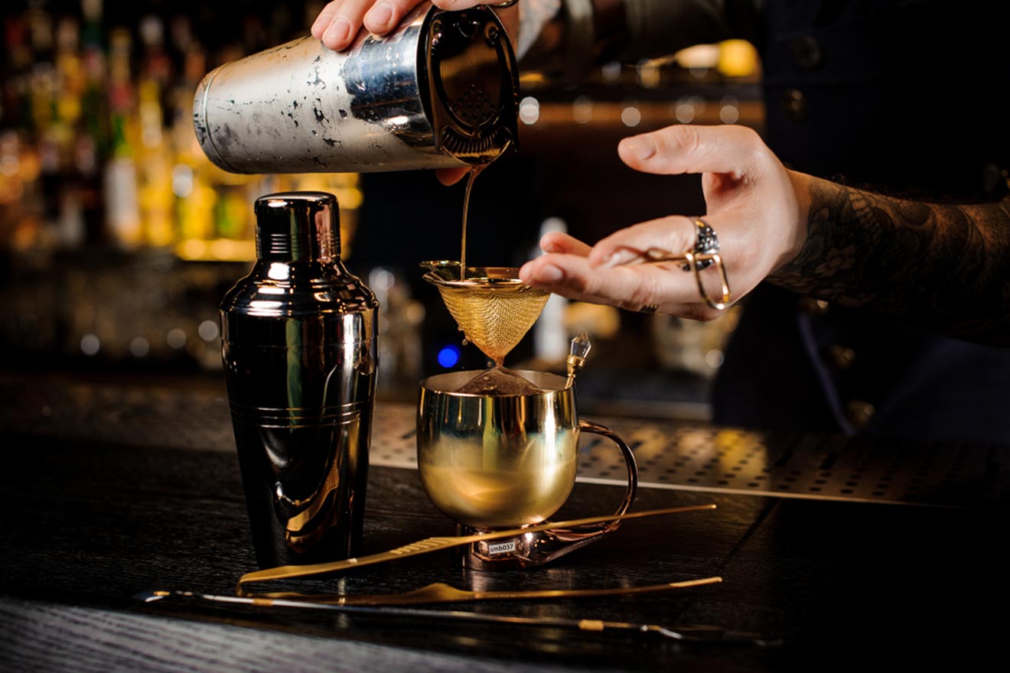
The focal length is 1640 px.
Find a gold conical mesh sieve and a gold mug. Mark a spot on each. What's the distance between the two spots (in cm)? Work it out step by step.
Gold conical mesh sieve: at (488, 303), depth: about 95.6 cm
Gold mug: at (508, 464), depth: about 92.4 cm
Gap in the image plane: about 9.2 cm
Depth gap = 95.6 - 92.4 = 3.2 cm
Straight-line distance = sqrt(gap in the image plane^2 + depth gap^2) = sqrt(9.2^2 + 3.2^2) = 9.7 cm
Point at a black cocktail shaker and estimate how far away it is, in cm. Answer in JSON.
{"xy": [300, 382], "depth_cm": 92.6}
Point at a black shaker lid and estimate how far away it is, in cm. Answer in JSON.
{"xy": [298, 227], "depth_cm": 92.8}
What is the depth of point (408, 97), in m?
0.992
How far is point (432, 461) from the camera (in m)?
0.943
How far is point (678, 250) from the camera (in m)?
0.894
